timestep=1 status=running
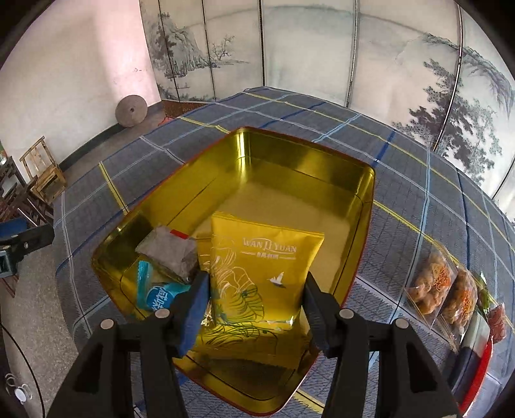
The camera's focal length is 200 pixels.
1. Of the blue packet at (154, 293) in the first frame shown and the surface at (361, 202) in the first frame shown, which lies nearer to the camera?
The blue packet at (154, 293) in the first frame shown sits closer.
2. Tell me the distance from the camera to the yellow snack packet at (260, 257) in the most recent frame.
Looks like 113 millimeters.
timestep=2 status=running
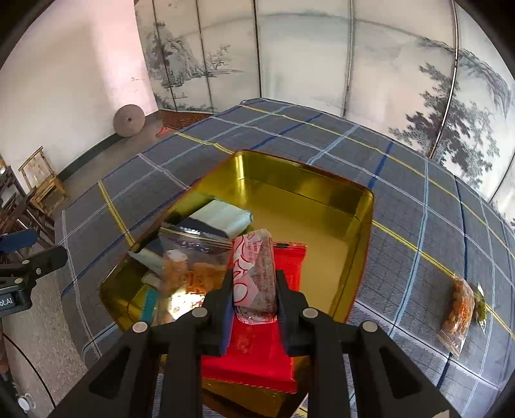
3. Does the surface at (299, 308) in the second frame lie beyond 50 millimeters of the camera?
Yes.
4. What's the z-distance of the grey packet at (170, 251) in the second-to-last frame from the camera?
Around 147 millimeters.
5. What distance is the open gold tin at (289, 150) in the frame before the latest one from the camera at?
About 226 millimeters.
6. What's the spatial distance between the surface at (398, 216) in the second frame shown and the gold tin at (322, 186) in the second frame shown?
Straight line: 125 millimeters.
